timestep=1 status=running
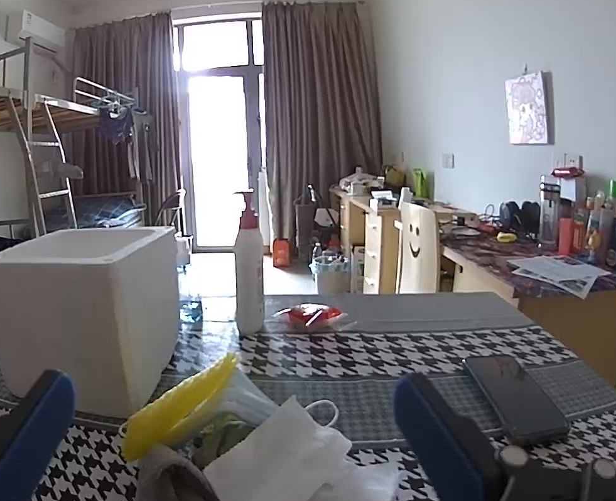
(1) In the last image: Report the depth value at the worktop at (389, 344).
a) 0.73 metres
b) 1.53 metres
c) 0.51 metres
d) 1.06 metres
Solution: c) 0.51 metres
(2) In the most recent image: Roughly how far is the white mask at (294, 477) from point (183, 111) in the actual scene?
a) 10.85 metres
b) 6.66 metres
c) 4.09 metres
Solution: c) 4.09 metres
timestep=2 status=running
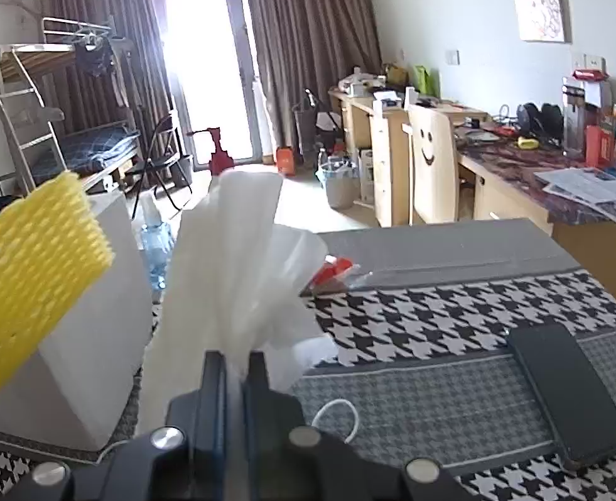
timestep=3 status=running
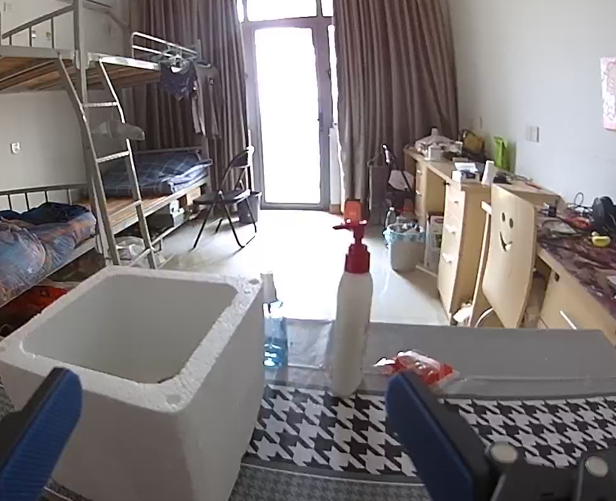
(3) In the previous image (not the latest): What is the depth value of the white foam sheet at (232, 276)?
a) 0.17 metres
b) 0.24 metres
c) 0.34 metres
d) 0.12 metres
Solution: d) 0.12 metres
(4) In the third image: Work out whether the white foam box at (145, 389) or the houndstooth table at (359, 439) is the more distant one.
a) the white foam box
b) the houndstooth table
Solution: b) the houndstooth table
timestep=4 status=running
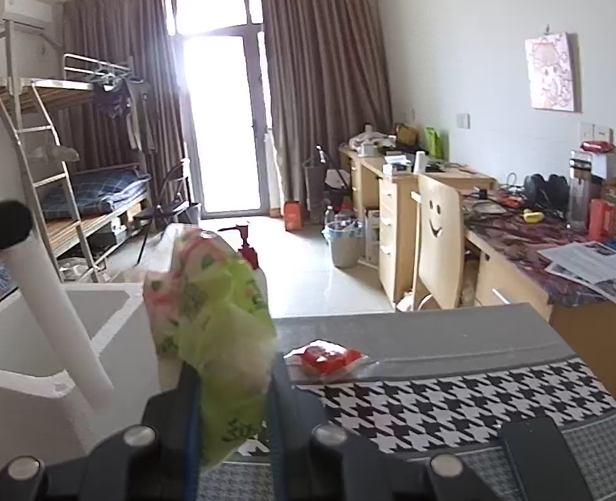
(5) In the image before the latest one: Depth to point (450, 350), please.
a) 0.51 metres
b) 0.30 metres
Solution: a) 0.51 metres
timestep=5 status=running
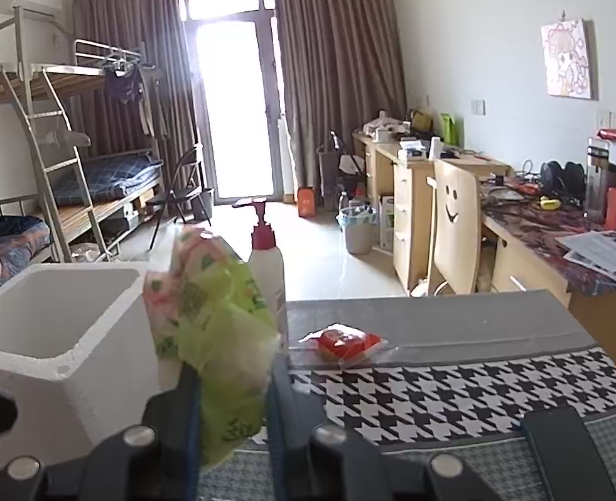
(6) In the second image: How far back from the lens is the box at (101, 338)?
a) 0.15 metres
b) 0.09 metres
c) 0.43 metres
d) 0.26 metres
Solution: d) 0.26 metres
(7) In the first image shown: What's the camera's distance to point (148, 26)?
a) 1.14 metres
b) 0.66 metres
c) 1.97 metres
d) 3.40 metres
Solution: d) 3.40 metres
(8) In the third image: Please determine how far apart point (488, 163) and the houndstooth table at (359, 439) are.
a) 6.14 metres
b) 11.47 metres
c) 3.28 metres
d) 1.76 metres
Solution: d) 1.76 metres
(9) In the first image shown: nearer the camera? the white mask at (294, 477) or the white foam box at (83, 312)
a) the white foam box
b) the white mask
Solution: b) the white mask
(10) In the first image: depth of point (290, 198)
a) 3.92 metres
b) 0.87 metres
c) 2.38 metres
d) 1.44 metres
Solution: a) 3.92 metres
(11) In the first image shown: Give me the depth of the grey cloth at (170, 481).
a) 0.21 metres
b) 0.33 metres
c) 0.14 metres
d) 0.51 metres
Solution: a) 0.21 metres
